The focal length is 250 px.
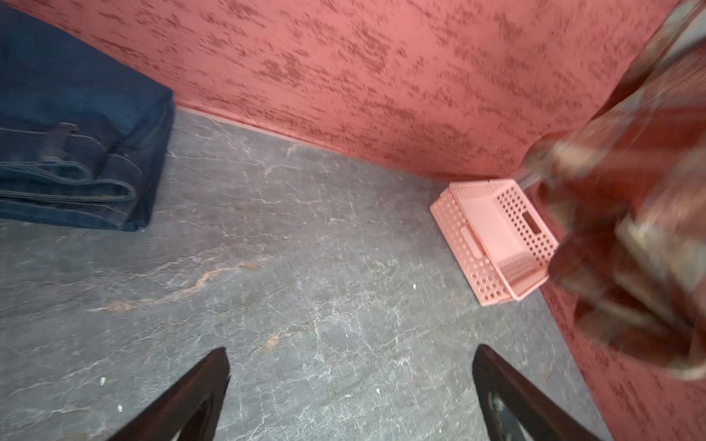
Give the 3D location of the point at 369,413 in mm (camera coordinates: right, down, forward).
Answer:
(25, 242, 328)

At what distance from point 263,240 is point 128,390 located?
0.202 meters

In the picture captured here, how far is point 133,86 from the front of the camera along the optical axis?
1.010ft

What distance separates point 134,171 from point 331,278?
27.8 centimetres

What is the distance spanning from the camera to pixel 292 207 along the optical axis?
0.427 m

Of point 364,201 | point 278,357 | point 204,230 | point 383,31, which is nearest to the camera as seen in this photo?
point 278,357

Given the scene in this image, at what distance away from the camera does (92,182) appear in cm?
23.5

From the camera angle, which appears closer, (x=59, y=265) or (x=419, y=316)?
(x=59, y=265)

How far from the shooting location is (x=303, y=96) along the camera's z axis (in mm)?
460

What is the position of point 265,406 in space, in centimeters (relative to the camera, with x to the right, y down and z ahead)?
(-9.7, 19.9, 28.1)

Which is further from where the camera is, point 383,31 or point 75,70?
point 383,31

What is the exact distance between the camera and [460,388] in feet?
1.351

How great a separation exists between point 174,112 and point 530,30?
60.3cm

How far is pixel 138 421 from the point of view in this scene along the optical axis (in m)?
0.062

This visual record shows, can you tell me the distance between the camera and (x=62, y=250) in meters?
0.264

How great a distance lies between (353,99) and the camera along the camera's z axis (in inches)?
18.79

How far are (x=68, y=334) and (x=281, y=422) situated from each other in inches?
8.93
